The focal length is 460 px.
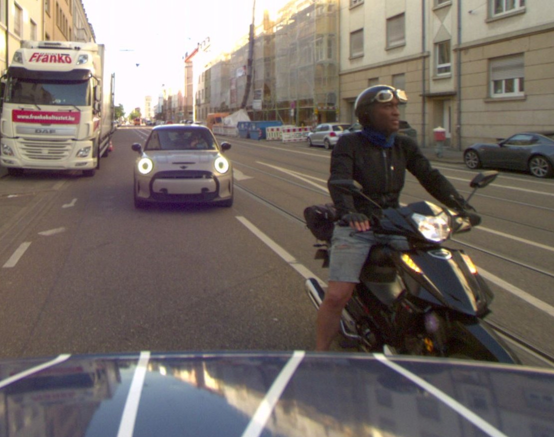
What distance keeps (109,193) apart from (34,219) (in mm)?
2754

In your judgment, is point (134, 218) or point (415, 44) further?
point (415, 44)

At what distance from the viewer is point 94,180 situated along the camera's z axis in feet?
39.0

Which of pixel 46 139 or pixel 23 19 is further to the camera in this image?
pixel 23 19

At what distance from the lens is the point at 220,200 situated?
7357 mm

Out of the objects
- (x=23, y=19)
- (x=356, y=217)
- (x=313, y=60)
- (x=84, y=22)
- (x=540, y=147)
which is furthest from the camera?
(x=84, y=22)

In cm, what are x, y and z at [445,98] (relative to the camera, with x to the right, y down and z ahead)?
(736, -569, 2341)

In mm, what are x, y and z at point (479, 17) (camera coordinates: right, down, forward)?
(8107, -8503, 20905)

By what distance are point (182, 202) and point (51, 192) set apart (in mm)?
4407

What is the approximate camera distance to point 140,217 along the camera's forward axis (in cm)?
761

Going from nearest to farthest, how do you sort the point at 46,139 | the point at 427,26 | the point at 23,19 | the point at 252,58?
the point at 46,139, the point at 23,19, the point at 427,26, the point at 252,58

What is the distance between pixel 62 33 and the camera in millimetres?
31387

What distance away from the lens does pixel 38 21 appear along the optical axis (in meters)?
22.7

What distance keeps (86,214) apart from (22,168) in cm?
380

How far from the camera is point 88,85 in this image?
10.3 metres

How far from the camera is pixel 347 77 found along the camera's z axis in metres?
31.5

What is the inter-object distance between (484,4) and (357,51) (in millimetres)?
10513

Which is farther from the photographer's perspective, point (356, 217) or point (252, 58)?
point (252, 58)

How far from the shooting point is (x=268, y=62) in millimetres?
45066

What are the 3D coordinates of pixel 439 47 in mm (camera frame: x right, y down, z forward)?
(7378, -8227, 23591)

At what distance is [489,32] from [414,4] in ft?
17.7

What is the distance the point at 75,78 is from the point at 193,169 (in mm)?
5314

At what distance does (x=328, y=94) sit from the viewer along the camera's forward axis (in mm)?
32170
